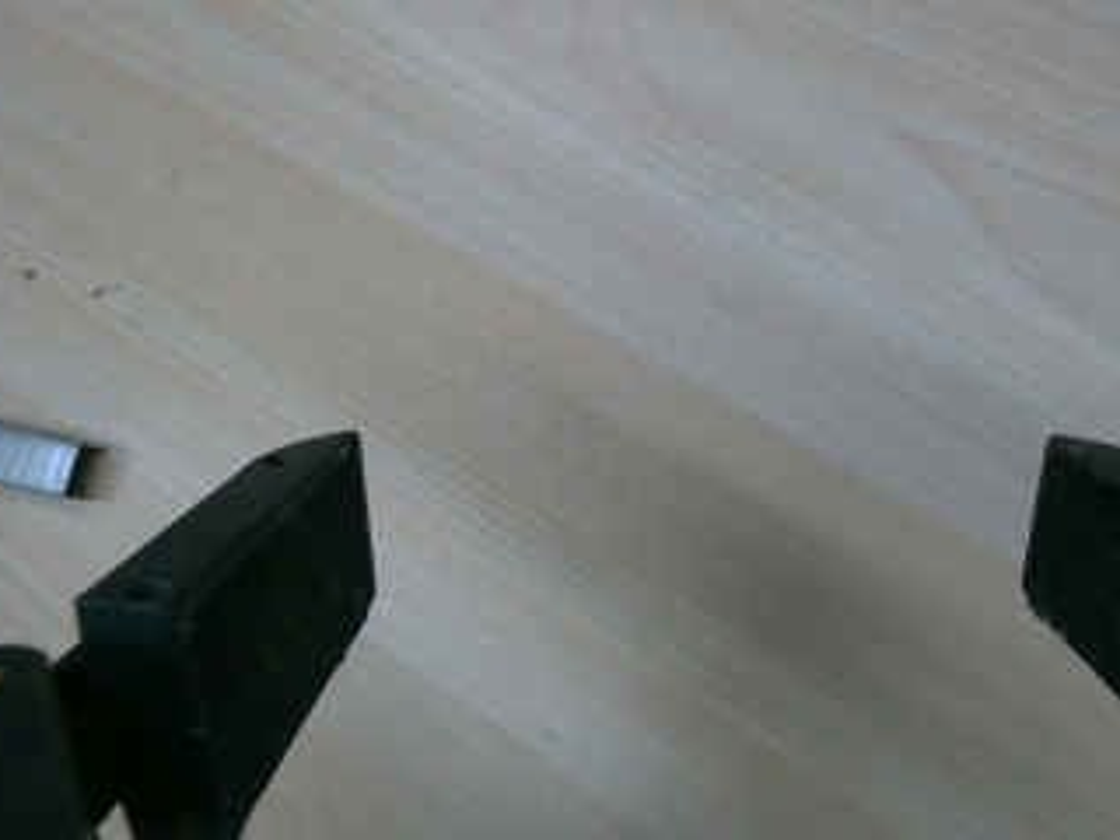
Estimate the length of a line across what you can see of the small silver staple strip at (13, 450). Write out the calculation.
Actual size ≈ 1.4 cm
Endpoints: (5, 485), (20, 424)
Size in the image = sqrt((20 - 5)^2 + (485 - 424)^2) = 63 px
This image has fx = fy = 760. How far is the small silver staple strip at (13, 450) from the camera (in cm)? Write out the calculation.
Distance = focal length * actual size / size in the image = 760 * 1.4 / 63 = 16.9 cm
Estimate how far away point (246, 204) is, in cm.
18.0
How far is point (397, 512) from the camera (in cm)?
16.3
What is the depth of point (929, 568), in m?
0.149
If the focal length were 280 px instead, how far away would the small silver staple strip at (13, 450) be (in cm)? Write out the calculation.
Distance = focal length * actual size / size in the image = 280 * 1.4 / 63 = 6.2 cm
